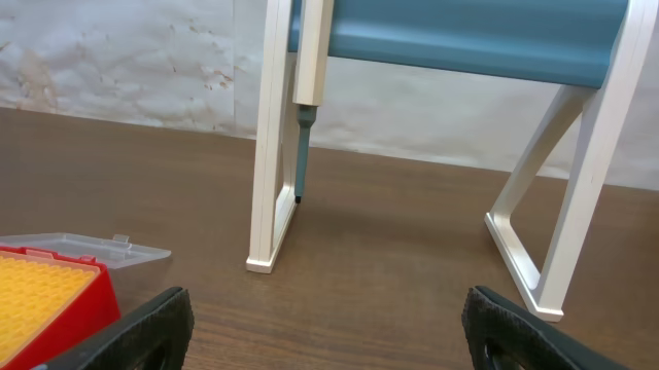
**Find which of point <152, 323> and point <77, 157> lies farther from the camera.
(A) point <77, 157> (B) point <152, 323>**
(A) point <77, 157>

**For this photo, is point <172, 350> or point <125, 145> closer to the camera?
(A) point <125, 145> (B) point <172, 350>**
(B) point <172, 350>

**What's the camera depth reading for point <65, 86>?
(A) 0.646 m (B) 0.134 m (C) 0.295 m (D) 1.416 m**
(A) 0.646 m

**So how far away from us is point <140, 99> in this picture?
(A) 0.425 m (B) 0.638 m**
(B) 0.638 m

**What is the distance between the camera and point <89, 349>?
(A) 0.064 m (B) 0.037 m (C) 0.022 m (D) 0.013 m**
(A) 0.064 m

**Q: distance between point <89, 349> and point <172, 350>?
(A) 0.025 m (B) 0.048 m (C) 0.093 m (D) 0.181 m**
(A) 0.025 m

